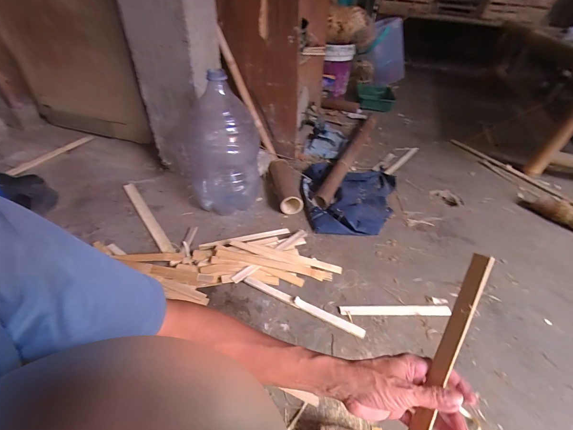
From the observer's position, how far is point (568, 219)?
3.413 feet

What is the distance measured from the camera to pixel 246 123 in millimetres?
932

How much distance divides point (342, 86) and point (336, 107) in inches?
7.16

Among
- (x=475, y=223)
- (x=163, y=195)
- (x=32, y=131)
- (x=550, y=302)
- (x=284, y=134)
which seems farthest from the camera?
(x=32, y=131)

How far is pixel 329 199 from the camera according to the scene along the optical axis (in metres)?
1.081

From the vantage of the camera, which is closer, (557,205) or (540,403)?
(540,403)

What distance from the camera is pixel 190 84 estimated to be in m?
1.039

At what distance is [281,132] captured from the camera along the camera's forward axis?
52.30 inches

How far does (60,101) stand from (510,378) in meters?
2.092

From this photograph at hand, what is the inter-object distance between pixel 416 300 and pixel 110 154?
58.90 inches

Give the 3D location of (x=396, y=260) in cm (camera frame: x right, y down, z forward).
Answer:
(35.8, 14.6, 91.1)

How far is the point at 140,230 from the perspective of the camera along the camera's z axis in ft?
3.218

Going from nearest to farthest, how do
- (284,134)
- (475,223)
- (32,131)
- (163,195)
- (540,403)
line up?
(540,403) < (475,223) < (163,195) < (284,134) < (32,131)

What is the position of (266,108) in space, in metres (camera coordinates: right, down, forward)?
(-0.088, -0.481, 1.292)

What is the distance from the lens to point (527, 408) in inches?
23.36

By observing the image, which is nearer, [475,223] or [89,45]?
[475,223]

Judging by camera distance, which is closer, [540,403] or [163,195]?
[540,403]

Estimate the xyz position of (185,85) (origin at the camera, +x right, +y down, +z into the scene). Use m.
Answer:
(-0.368, -0.473, 1.048)

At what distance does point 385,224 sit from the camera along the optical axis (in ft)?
3.411

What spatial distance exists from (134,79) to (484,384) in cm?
153.8

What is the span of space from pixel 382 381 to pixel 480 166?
1.350m

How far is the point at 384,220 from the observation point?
41.39 inches

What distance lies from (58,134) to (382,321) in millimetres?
1844
